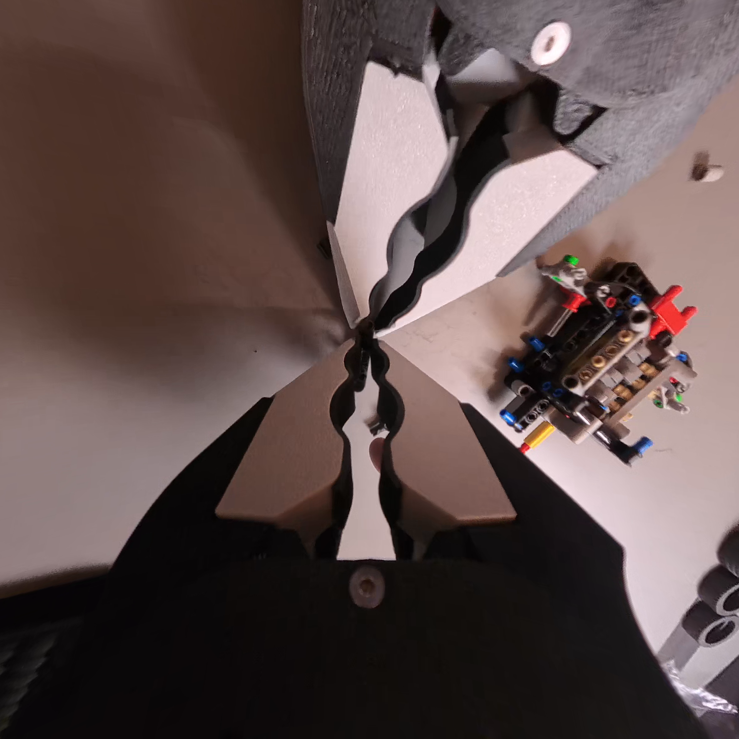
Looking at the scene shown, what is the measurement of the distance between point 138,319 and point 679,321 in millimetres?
264

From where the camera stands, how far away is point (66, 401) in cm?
15.4

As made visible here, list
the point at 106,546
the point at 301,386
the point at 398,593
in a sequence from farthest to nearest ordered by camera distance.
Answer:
the point at 106,546
the point at 301,386
the point at 398,593

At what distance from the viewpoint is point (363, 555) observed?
213mm

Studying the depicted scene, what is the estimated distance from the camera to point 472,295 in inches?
6.47

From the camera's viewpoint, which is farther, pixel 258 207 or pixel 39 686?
pixel 39 686

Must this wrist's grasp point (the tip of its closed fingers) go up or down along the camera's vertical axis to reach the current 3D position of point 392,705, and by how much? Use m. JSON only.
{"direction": "down", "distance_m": 0.056}

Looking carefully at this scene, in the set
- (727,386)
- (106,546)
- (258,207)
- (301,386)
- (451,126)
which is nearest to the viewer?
(451,126)

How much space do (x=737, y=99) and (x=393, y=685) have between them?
0.879 ft

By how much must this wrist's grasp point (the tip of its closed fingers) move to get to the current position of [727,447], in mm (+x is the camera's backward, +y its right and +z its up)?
(-73, 260, -71)

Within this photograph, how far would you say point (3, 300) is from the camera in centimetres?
13.7

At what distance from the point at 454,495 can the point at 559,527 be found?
0.021 metres

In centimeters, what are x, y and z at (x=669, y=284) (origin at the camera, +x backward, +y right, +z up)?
(-17.7, 17.1, 4.9)

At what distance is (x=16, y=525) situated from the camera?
0.562ft

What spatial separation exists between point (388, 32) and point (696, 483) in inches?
13.13

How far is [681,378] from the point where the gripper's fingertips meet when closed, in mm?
156

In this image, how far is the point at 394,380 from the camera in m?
0.104

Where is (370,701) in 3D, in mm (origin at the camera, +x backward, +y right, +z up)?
(-39, 0, -42)

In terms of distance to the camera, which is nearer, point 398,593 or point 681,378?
point 398,593

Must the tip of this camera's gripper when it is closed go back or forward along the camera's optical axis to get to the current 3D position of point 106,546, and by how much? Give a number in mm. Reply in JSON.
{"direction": "forward", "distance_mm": 31}

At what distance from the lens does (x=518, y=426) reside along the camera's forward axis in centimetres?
16.9

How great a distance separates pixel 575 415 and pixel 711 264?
134mm

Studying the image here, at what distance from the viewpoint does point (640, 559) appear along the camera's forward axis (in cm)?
25.4

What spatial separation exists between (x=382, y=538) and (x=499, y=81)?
0.759ft

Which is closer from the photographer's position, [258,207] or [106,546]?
[258,207]

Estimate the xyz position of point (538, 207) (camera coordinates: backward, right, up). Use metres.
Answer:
(-0.091, 0.049, 0.047)

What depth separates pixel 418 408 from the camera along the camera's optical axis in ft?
0.302
